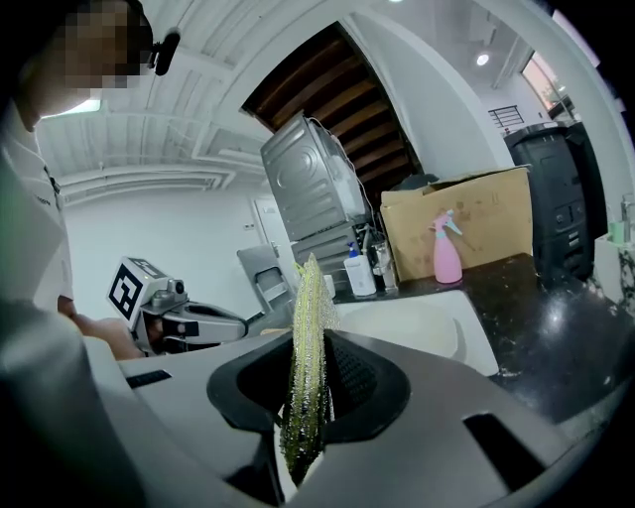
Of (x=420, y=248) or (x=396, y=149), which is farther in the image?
(x=396, y=149)

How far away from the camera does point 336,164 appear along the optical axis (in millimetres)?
914

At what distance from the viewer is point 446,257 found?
369 millimetres

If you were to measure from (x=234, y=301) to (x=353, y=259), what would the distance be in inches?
79.04

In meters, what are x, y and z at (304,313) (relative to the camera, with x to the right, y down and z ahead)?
(-0.008, 0.040, 0.095)

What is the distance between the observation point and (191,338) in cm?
12.9

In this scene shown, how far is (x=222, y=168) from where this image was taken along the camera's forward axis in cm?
177.9

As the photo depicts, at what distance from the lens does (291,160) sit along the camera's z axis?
3.079 ft

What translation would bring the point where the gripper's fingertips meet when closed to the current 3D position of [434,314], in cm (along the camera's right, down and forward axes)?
(30.9, 10.3, 20.4)

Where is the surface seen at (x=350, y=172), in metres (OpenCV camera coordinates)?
(0.253, -0.596, 1.006)

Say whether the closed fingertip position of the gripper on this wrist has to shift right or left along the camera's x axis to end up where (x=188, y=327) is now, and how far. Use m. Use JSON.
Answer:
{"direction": "left", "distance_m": 0.136}

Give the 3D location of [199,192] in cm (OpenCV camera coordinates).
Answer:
(-177.1, -92.1, 185.6)

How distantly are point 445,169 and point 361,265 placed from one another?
1.33m

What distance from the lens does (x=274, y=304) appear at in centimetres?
220.2

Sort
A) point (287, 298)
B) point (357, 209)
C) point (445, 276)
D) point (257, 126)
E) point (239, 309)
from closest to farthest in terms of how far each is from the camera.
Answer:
1. point (445, 276)
2. point (357, 209)
3. point (257, 126)
4. point (239, 309)
5. point (287, 298)

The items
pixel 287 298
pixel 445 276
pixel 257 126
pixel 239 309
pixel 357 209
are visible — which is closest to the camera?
pixel 445 276

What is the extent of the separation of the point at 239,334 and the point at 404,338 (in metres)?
0.33

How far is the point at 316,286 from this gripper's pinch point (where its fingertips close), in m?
0.03

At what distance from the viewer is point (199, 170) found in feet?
4.98

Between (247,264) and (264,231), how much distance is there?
82.3 centimetres

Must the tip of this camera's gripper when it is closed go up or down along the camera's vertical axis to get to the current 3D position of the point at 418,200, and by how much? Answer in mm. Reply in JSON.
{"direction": "up", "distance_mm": 221}

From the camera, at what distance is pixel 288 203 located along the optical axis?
3.420 feet

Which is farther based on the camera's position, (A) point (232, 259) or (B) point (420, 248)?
(A) point (232, 259)

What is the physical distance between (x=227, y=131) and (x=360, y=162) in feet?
5.99

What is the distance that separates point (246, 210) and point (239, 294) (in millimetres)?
1439

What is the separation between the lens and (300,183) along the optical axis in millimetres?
948

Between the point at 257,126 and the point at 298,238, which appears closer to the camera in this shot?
the point at 298,238
